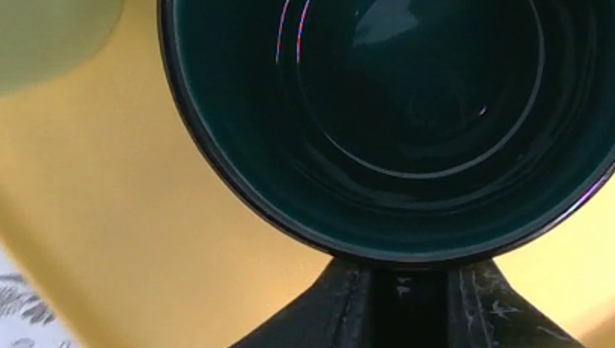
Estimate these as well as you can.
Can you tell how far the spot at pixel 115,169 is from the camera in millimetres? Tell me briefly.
Depth: 236 millimetres.

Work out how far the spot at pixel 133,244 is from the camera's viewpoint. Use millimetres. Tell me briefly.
238 millimetres or so.

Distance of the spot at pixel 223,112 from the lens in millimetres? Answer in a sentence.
The camera is 123 millimetres from the spot at pixel 223,112.

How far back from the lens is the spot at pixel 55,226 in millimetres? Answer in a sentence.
That's 242 millimetres.

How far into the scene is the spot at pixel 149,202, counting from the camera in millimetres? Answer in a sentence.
It's roughly 235 millimetres from the lens.

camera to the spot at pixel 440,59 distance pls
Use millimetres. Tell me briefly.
Close to 147 millimetres.

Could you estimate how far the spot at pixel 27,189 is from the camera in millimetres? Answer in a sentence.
It's 243 millimetres away.

